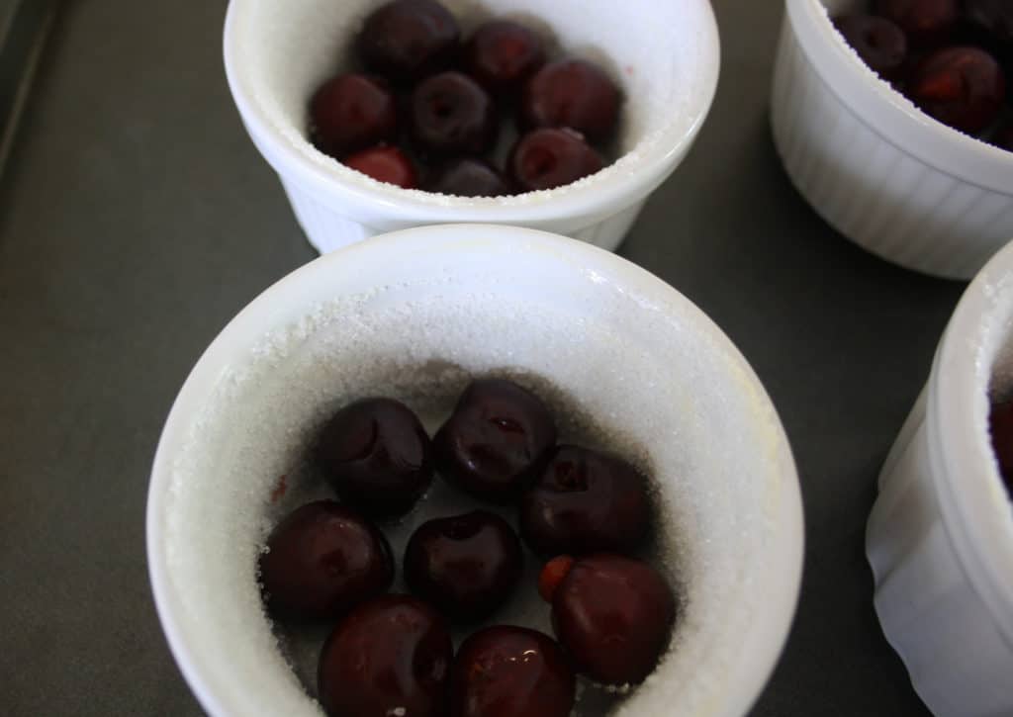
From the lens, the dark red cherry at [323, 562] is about 25.7 centimetres away.
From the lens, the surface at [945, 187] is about 29.5 centimetres away.
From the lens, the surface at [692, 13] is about 30.4 centimetres away.
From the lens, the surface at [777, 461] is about 24.6 centimetres away.
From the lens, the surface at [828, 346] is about 32.2 centimetres away.
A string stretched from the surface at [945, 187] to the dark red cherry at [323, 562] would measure 13.9 centimetres.
